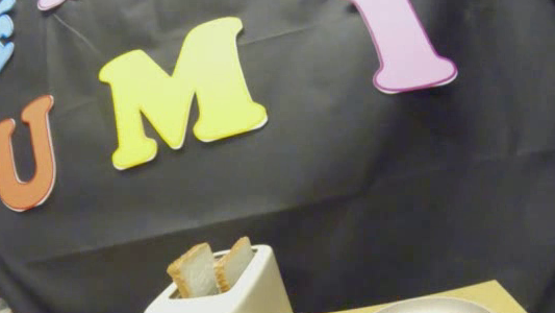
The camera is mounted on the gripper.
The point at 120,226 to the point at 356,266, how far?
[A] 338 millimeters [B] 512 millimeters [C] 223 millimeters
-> [B]
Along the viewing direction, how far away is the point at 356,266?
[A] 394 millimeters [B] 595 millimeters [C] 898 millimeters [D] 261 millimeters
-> [B]
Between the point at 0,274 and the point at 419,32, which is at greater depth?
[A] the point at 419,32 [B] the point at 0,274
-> [B]
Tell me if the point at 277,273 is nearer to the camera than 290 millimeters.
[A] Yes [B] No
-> [B]
